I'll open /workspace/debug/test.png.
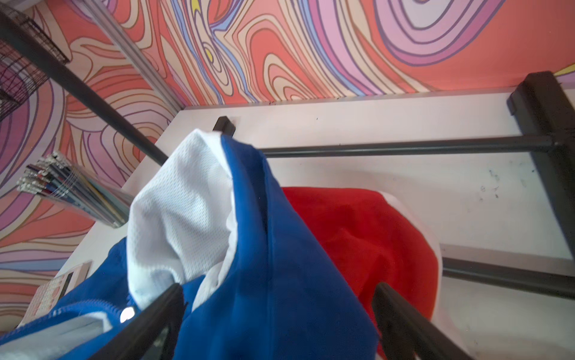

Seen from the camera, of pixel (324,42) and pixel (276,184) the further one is pixel (324,42).
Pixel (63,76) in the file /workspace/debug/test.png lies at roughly 10.0 inches from the camera.
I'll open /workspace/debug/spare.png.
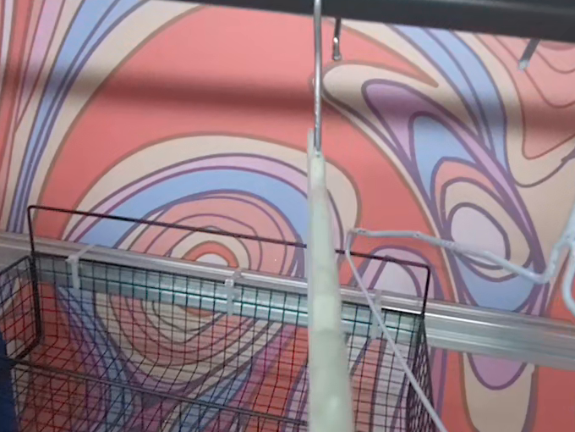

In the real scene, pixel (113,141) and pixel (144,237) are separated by 3.6 inches, point to point.
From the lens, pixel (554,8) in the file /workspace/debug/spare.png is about 7.7 inches away.
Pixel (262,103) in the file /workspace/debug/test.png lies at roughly 23.4 inches from the camera.
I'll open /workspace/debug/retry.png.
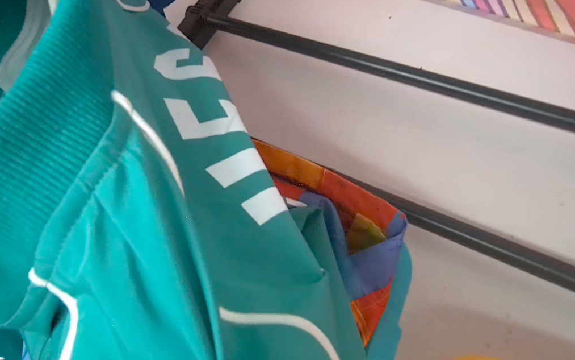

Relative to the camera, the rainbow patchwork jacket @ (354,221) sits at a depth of 11.2 inches.
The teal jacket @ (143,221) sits 4.3 inches from the camera.
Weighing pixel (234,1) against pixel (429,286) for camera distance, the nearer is pixel (429,286).
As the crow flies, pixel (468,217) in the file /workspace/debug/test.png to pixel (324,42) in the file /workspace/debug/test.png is 14.8 inches.
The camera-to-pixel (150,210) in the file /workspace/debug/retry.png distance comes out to 4.3 inches.
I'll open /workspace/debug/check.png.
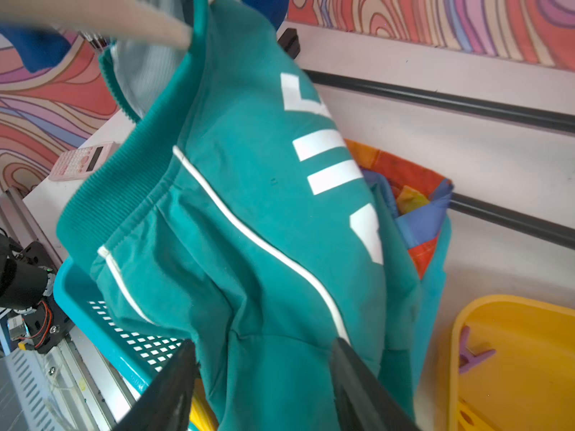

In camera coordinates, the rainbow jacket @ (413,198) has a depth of 9.0 inches.
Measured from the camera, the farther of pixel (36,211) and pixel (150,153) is pixel (36,211).
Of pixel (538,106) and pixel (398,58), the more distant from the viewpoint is pixel (398,58).
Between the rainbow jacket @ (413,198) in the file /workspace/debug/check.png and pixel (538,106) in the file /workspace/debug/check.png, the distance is 13.5 inches.
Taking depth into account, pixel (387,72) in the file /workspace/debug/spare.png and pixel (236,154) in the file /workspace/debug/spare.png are 6.1 inches apart.
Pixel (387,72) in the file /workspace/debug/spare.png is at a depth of 19.3 inches.
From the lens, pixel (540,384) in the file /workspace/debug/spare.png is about 21.0 inches away.
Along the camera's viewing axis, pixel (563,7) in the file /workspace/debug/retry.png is 21.5 inches out.
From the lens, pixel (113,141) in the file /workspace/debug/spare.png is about 21.9 inches away.
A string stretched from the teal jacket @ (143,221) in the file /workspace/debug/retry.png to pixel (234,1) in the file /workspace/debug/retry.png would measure 21.6 inches.
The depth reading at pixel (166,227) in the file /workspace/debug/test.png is 6.0 inches.
